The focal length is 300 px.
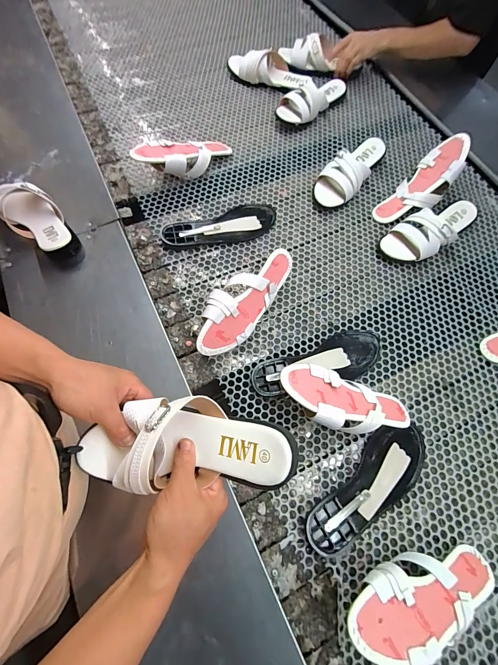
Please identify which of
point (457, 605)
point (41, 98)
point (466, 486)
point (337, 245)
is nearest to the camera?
point (457, 605)

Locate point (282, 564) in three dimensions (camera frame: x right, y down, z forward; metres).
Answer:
(0.049, 0.338, 0.439)

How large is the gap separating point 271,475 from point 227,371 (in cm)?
26.5

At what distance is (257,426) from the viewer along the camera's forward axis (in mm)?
317

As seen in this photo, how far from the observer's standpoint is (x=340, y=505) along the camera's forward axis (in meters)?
0.457

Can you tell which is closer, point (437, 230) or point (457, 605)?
point (457, 605)

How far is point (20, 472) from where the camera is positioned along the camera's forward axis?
0.821 ft

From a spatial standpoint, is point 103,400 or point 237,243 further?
point 237,243

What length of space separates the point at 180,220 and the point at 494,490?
2.527 feet

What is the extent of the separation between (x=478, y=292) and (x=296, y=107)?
644 millimetres

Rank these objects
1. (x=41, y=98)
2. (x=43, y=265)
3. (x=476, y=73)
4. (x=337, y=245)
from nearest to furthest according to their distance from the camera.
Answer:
(x=43, y=265)
(x=337, y=245)
(x=41, y=98)
(x=476, y=73)

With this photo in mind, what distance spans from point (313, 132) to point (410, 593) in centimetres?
94.6

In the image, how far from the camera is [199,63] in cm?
89.1

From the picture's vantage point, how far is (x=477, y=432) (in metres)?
0.521

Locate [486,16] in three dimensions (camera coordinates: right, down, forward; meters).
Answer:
(0.568, -0.756, 0.711)

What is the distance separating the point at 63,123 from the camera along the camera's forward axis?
28.48 inches

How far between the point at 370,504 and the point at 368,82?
1082mm

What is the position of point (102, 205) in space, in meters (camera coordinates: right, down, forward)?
(-0.314, -0.270, 0.639)

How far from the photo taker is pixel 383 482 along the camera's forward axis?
0.479 meters

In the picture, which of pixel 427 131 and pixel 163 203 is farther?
pixel 427 131

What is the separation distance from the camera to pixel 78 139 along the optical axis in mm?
704

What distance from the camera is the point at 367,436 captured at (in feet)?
1.691

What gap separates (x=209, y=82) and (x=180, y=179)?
398 mm
